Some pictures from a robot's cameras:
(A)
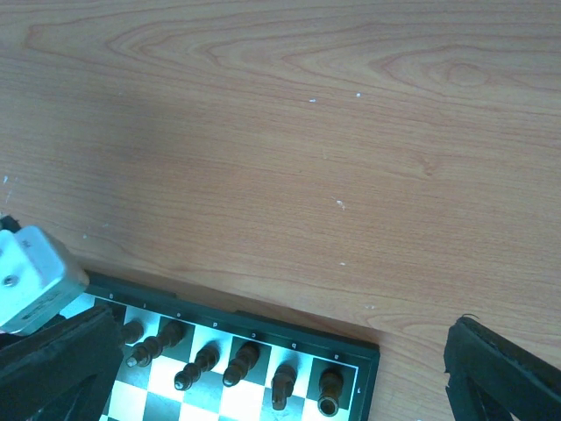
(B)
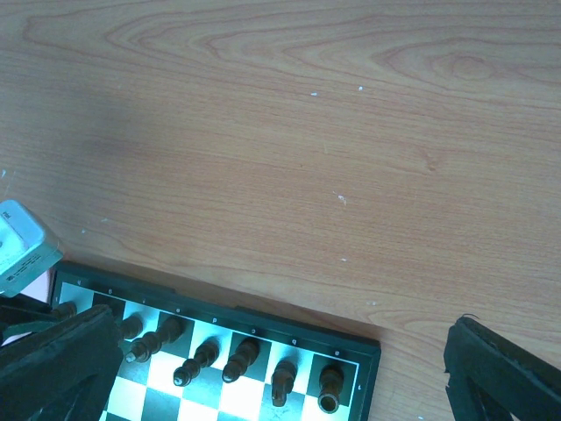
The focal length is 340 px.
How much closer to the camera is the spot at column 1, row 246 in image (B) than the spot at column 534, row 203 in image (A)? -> 58 mm
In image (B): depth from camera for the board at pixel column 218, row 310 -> 265 mm
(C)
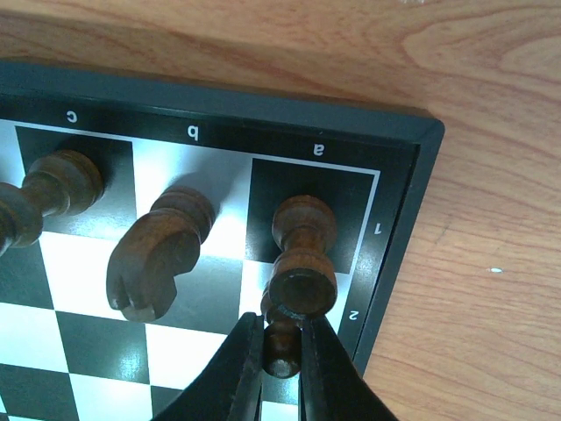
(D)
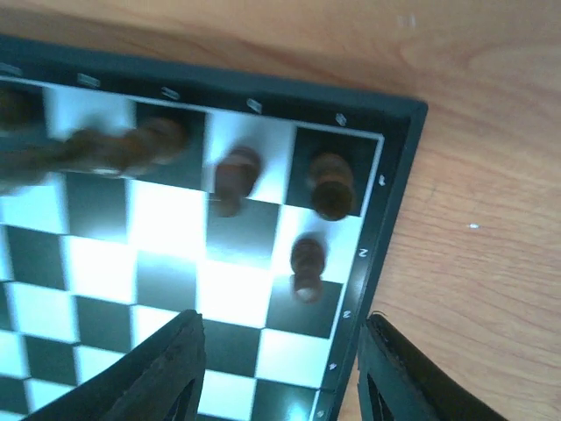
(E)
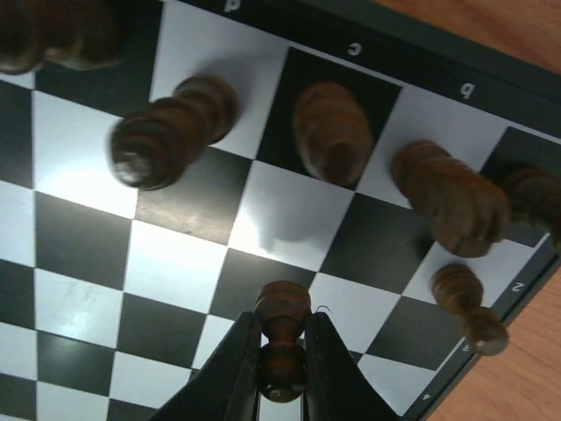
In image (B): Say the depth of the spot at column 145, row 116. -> 298 mm
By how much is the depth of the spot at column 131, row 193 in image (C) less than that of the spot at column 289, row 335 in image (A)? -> 159 mm
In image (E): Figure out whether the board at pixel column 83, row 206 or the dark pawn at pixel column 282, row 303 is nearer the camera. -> the dark pawn
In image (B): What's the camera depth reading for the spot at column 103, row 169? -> 306 mm
